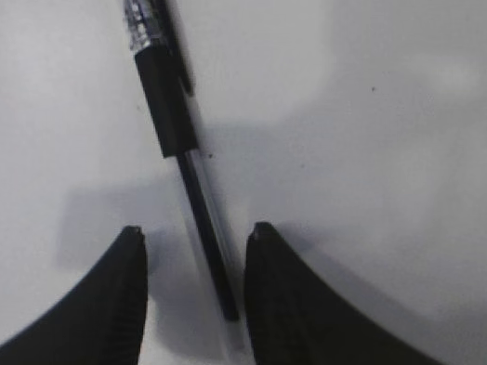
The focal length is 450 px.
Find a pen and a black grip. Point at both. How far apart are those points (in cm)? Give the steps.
Pen: pixel (153, 40), depth ≈ 12.5 cm
Black grip: pixel (165, 99), depth ≈ 12.2 cm
Difference across the image ≈ 1.7 cm
Depth difference = 12.5 - 12.2 = 0.3 cm
Straight-line distance = √(difference across the image² + depth difference²) = √(1.7² + 0.3²) = 1.7 cm
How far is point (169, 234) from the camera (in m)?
0.127
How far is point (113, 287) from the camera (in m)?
0.086
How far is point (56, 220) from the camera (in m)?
0.131
